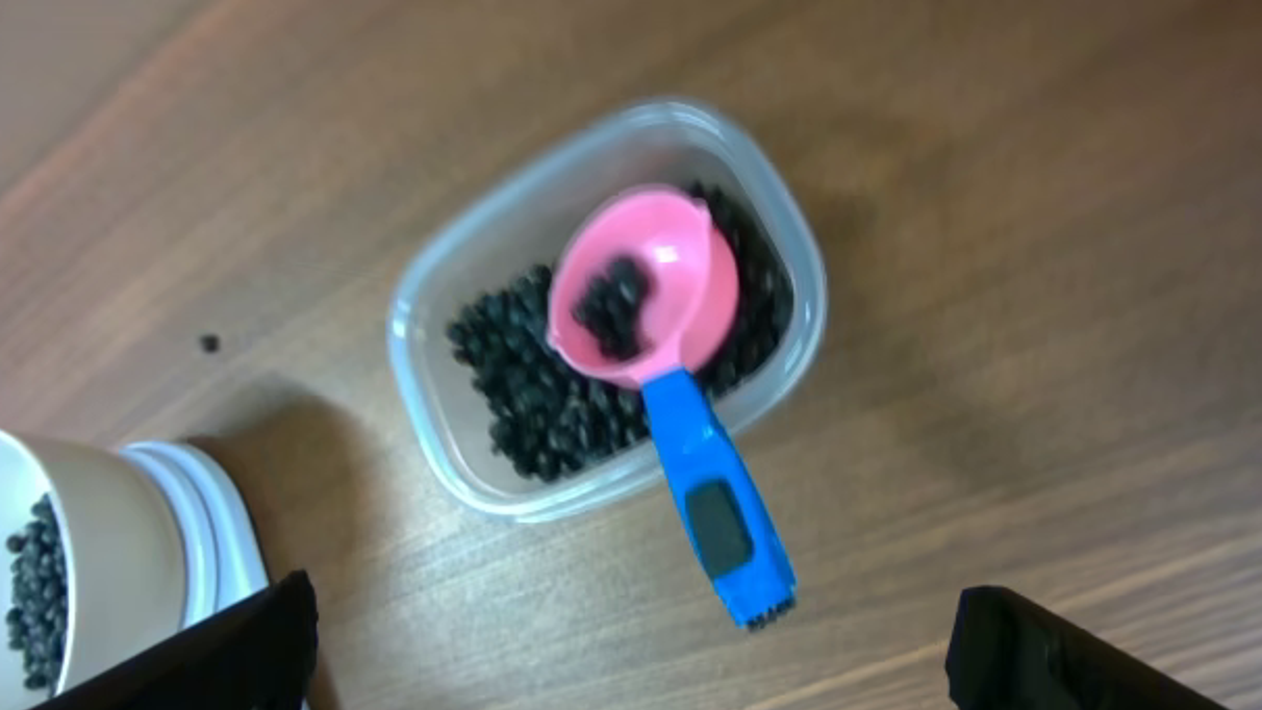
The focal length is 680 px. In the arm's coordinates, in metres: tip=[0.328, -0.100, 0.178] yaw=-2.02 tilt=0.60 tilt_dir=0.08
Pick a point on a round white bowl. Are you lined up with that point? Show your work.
Round white bowl: at (113, 513)
Spot straight below the gripper: (764, 523)
Error right in the picture ≈ -0.303 m
Error up in the picture ≈ -0.015 m
Picture right, in the arm's axes = (cos(yaw), sin(yaw)) = (cos(-2.02), sin(-2.02)) = (-0.434, -0.901)
Picture up, in the arm's axes = (-sin(yaw), cos(yaw)) = (0.901, -0.434)
Move = error right × picture right + error up × picture up = -0.303 × (-0.434, -0.901) + (-0.015) × (0.901, -0.434) = (0.118, 0.280) m
Goal = tip + move = (0.328, -0.100) + (0.118, 0.280) = (0.446, 0.180) m
Distance to move = √(0.118² + 0.280²) = 0.304 m
Lined up (within 0.02 m)? 0.304 ≥ 0.02, so no
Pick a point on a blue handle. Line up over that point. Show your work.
Blue handle: at (723, 513)
Spot straight below the gripper: (764, 523)
Error right in the picture ≈ -0.012 m
Error up in the picture ≈ 0.002 m
Picture right, in the arm's axes = (cos(yaw), sin(yaw)) = (cos(-2.02), sin(-2.02)) = (-0.434, -0.901)
Picture up, in the arm's axes = (-sin(yaw), cos(yaw)) = (0.901, -0.434)
Move = error right × picture right + error up × picture up = -0.012 × (-0.434, -0.901) + 0.002 × (0.901, -0.434) = (0.007, 0.010) m
Goal = tip + move = (0.328, -0.100) + (0.007, 0.010) = (0.335, -0.090) m
Distance to move = √(0.007² + 0.010²) = 0.012 m
Lined up before the move (within 0.02 m)? 0.012 < 0.02, so yes
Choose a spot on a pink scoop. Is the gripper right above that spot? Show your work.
Pink scoop: at (648, 225)
Spot straight below the gripper: (764, 523)
Error right in the picture ≈ -0.054 m
Error up in the picture ≈ 0.105 m
Picture right, in the arm's axes = (cos(yaw), sin(yaw)) = (cos(-2.02), sin(-2.02)) = (-0.434, -0.901)
Picture up, in the arm's axes = (-sin(yaw), cos(yaw)) = (0.901, -0.434)
Move = error right × picture right + error up × picture up = -0.054 × (-0.434, -0.901) + 0.105 × (0.901, -0.434) = (0.118, 0.003) m
Goal = tip + move = (0.328, -0.100) + (0.118, 0.003) = (0.446, -0.097) m
Distance to move = √(0.118² + 0.003²) = 0.118 m
Lined up (within 0.02 m)? 0.118 ≥ 0.02, so no
